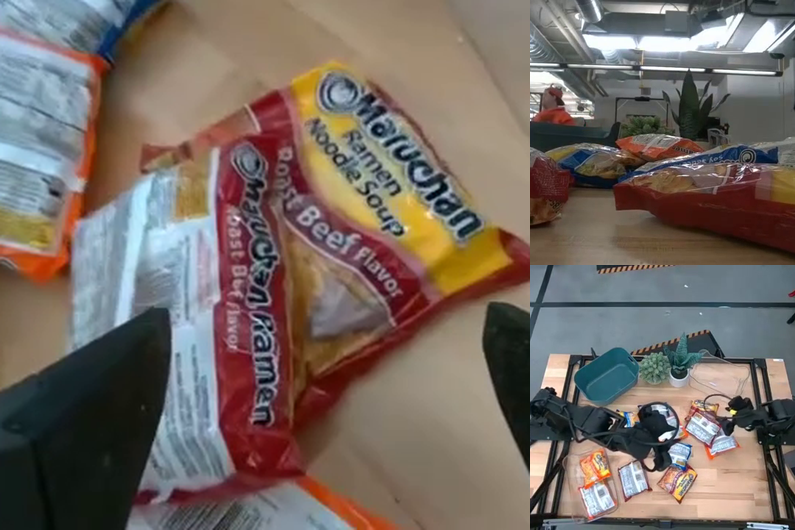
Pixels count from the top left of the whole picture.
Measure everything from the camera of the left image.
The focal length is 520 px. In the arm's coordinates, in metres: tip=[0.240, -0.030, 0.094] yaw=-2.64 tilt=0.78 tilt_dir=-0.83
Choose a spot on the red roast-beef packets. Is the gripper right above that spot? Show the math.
Red roast-beef packets: pixel (362, 261)
Going straight down, the gripper lands at: (367, 392)
Error right in the picture ≈ 0.003 m
Error up in the picture ≈ 0.041 m
Picture right, in the arm's axes = (cos(yaw), sin(yaw)) = (cos(-2.64), sin(-2.64)) = (-0.877, -0.481)
Picture up, in the arm's axes = (-sin(yaw), cos(yaw)) = (0.481, -0.877)
Move = error right × picture right + error up × picture up = 0.003 × (-0.877, -0.481) + 0.041 × (0.481, -0.877) = (0.017, -0.037) m
New position = tip + move = (0.240, -0.030) + (0.017, -0.037) = (0.257, -0.067) m
Length of the move = √(0.017² + (-0.037)²) = 0.041 m
Lined up (within 0.02 m)? 0.041 ≥ 0.02, so no
